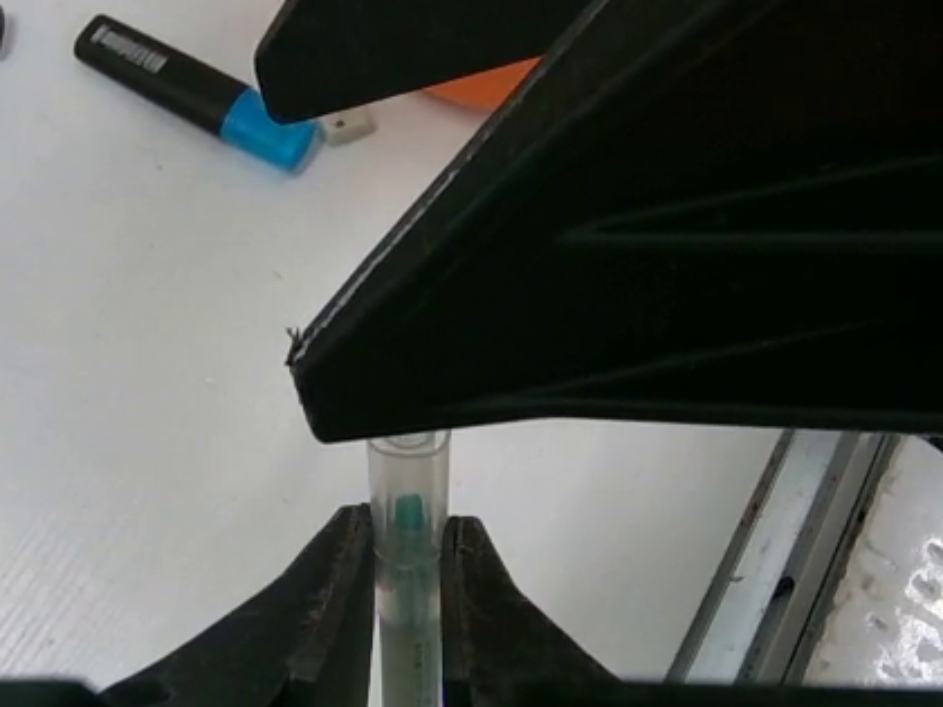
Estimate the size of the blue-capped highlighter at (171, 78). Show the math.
Physical size ≈ 10.6 cm
Opposite edges: (85, 31), (310, 153)
Apparent size = √((310 - 85)² + (153 - 31)²) = 256 px
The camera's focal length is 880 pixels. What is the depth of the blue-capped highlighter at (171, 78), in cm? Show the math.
Distance from the camera = focal length · physical size / apparent size = 880 · 10.6 / 256 = 36.4 cm
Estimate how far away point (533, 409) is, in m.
0.100
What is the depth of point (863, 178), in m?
0.082
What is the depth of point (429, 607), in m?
0.143
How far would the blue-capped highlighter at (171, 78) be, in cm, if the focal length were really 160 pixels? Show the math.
Distance from the camera = focal length · physical size / apparent size = 160 · 10.6 / 256 = 6.6 cm
